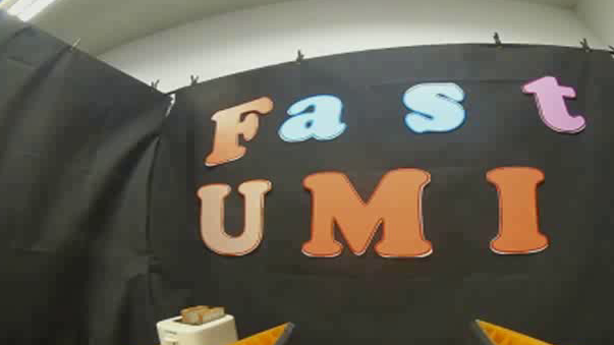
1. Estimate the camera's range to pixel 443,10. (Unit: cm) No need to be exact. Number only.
125
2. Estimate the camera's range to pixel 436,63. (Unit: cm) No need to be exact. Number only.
90
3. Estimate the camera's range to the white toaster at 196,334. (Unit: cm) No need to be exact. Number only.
60
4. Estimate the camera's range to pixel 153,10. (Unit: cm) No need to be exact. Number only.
159
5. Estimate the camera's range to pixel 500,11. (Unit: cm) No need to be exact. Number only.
119
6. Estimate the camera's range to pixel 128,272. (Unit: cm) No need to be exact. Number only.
99
